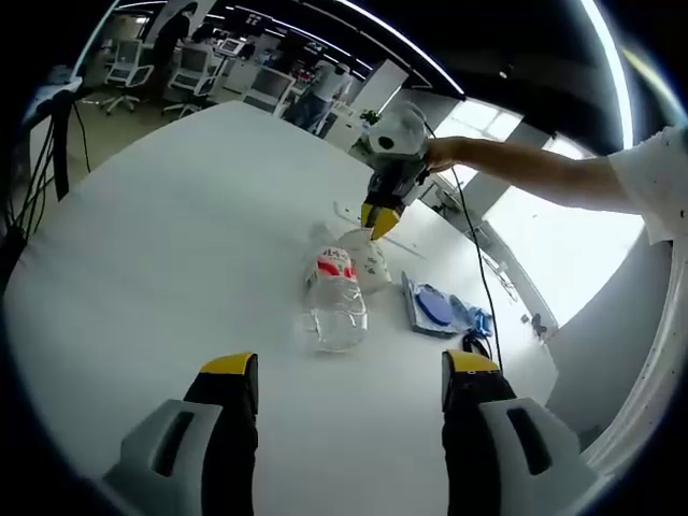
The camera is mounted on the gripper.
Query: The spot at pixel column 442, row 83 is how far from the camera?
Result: about 370.7 cm
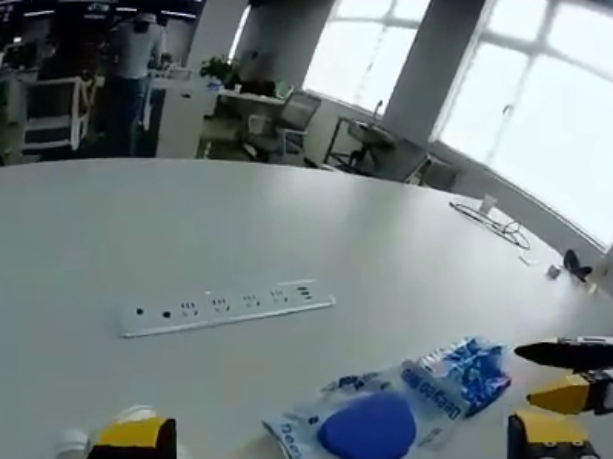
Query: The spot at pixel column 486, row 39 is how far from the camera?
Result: about 213.5 cm
